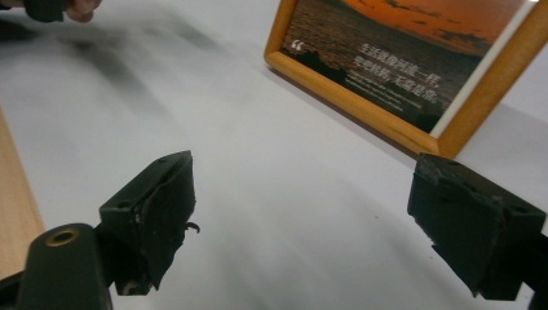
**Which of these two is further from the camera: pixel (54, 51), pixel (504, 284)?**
pixel (54, 51)

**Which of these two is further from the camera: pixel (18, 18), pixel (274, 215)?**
pixel (18, 18)

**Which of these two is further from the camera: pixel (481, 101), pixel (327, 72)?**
pixel (327, 72)

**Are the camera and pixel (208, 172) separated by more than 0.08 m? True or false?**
true

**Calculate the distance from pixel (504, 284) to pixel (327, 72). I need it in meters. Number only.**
0.17

